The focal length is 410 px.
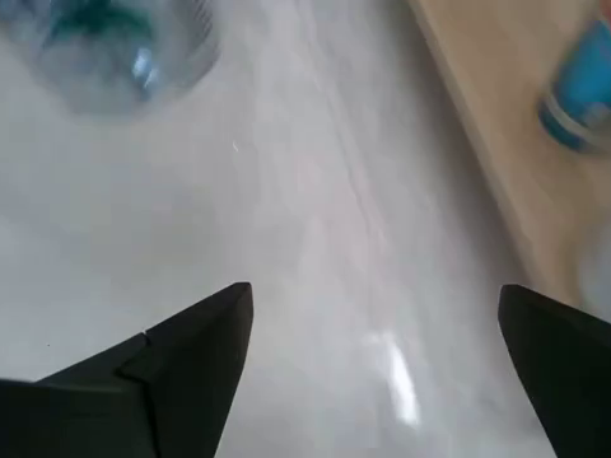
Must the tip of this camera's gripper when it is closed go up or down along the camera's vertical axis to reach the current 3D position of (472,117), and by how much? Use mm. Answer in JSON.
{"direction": "up", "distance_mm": 80}

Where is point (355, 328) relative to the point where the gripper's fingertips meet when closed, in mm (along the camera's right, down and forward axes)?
(7, 34, 108)

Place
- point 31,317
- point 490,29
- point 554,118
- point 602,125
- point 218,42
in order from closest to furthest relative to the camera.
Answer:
point 602,125
point 554,118
point 31,317
point 490,29
point 218,42

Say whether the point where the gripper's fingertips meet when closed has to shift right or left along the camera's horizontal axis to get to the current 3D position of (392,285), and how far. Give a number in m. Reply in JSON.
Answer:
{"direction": "right", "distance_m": 0.029}

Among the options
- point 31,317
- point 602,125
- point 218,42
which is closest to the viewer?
point 602,125

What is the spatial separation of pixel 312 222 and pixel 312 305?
51mm

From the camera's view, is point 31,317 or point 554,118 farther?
point 31,317

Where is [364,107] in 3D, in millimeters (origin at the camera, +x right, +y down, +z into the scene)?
(41, -84, 281)

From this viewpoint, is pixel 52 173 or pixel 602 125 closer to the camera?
pixel 602 125

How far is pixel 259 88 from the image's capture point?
29.0 centimetres

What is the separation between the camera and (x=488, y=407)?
0.642 feet

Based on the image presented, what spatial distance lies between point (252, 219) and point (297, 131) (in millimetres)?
70

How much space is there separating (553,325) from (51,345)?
230 mm

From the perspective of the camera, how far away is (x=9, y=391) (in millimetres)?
39

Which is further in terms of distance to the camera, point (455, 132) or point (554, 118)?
point (455, 132)

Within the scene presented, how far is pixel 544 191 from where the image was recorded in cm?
19.7

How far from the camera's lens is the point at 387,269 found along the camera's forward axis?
0.754ft

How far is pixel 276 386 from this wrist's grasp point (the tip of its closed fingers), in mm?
119

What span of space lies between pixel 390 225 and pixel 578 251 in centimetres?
9.9

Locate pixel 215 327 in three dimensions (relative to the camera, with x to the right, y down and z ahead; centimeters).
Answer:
(-1.7, 1.9, 8.1)

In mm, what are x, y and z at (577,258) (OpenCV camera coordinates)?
(127, 14, 180)

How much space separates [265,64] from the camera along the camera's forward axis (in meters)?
0.30

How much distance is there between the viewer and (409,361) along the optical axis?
8.16 inches

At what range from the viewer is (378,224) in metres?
0.24

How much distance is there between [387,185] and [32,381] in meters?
0.22

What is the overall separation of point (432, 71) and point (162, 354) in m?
0.29

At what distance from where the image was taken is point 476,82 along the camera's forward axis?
23.0 cm
